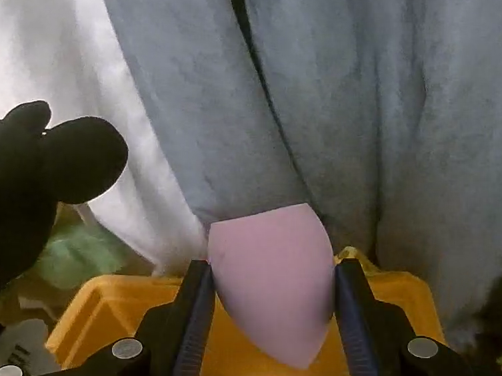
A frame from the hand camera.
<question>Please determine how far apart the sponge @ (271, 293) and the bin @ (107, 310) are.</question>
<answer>28.4 centimetres</answer>
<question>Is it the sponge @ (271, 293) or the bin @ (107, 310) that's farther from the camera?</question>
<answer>Looks like the bin.</answer>
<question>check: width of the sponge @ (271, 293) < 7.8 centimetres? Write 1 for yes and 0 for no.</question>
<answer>1</answer>
